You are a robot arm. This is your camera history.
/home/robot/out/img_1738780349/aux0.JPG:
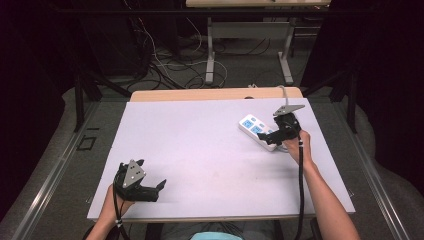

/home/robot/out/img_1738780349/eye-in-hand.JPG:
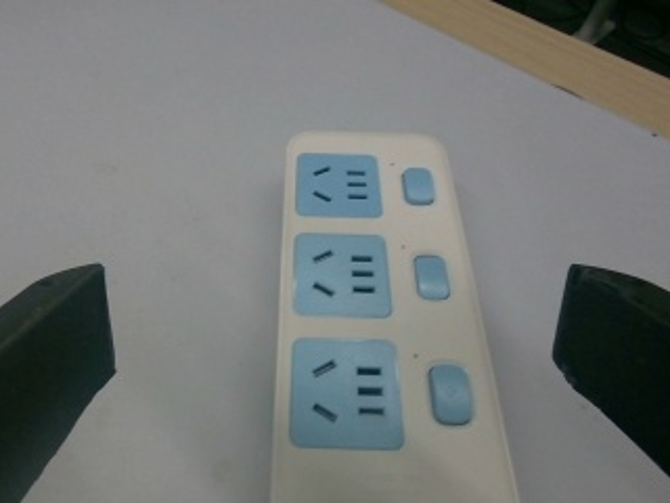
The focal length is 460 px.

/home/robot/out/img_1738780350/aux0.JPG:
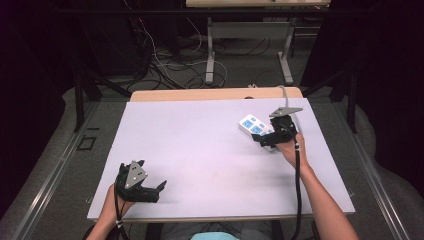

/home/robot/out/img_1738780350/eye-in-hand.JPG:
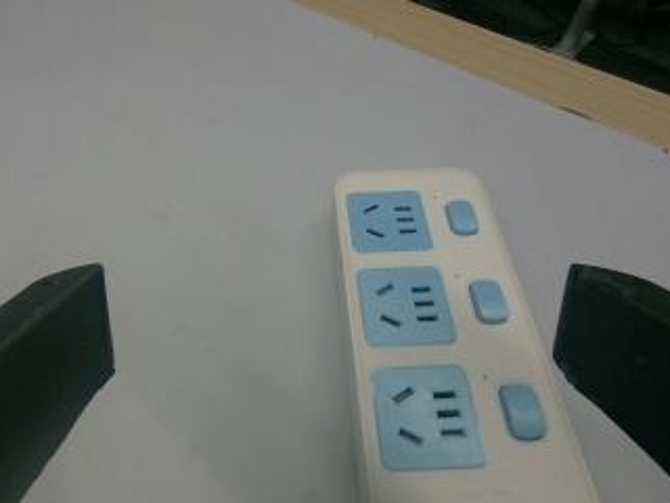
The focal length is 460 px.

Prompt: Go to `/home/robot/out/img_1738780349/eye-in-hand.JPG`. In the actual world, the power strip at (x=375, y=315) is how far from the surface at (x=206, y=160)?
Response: 5.0 inches

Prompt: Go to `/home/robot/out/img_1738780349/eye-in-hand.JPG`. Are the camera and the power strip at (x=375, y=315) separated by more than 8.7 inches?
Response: No

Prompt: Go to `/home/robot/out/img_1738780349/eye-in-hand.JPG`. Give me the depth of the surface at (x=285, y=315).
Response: 6.1 inches

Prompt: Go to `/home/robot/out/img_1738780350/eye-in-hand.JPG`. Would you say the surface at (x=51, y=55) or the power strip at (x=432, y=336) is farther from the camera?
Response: The surface at (x=51, y=55)

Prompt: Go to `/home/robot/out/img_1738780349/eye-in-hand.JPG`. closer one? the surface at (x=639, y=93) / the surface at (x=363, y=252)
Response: The surface at (x=363, y=252)

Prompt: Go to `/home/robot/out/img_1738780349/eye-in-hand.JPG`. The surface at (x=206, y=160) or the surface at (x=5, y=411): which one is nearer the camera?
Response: The surface at (x=5, y=411)

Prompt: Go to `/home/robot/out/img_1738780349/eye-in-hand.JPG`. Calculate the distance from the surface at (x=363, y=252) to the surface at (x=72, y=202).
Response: 5.7 inches

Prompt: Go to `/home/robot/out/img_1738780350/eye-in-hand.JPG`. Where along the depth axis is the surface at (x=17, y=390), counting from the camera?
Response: 2.4 inches

